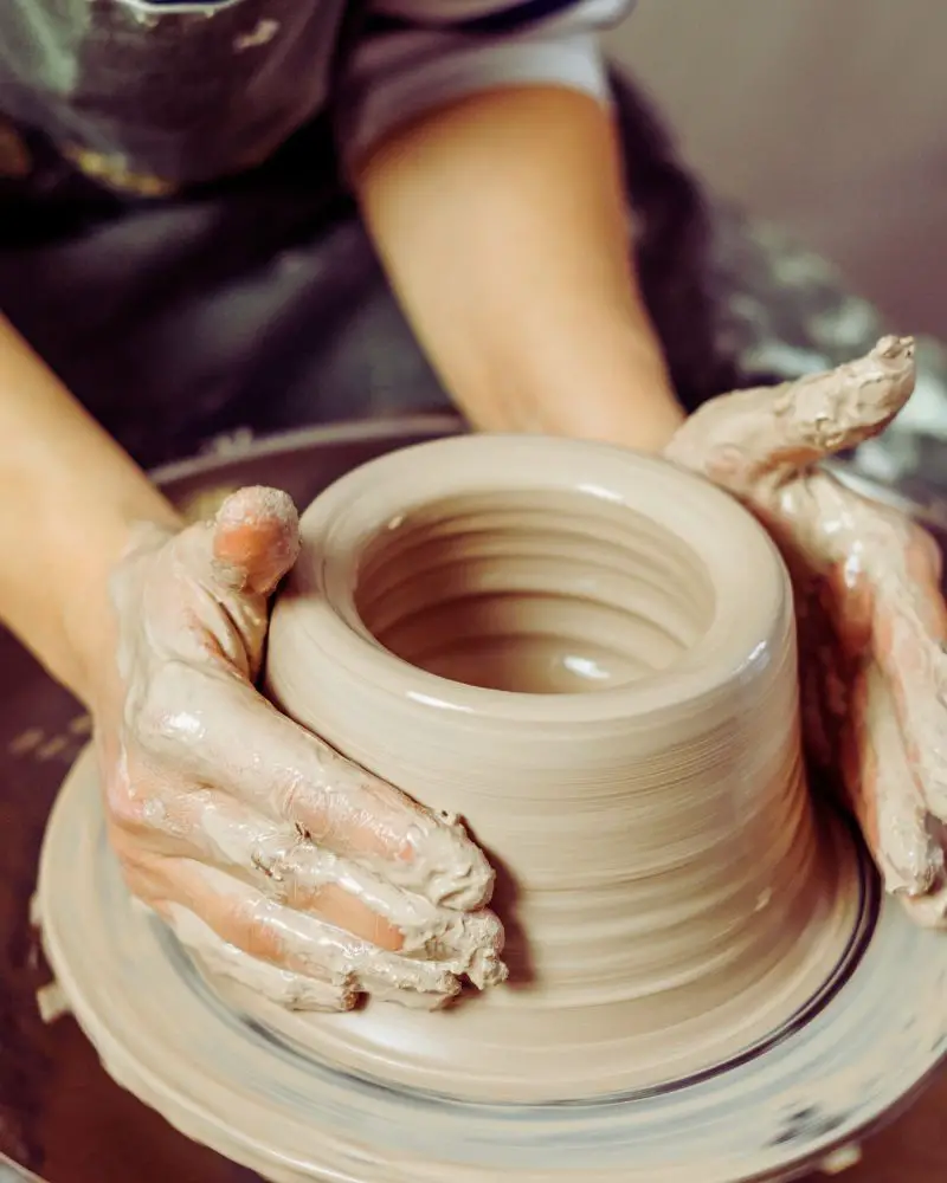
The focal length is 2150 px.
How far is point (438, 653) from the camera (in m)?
0.739
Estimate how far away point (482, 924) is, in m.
0.599
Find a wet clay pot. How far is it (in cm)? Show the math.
Location: (574, 758)
Opposite edges: (461, 441), (688, 1075)
Size in pixels = sqrt((688 - 461)^2 + (1075 - 441)^2) = 673 px
Physical size ≈ 20.0 cm
Depth = focal length * physical size / size in pixels = 2150 * 20.0 / 673 = 63.9 cm
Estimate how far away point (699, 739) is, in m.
0.613
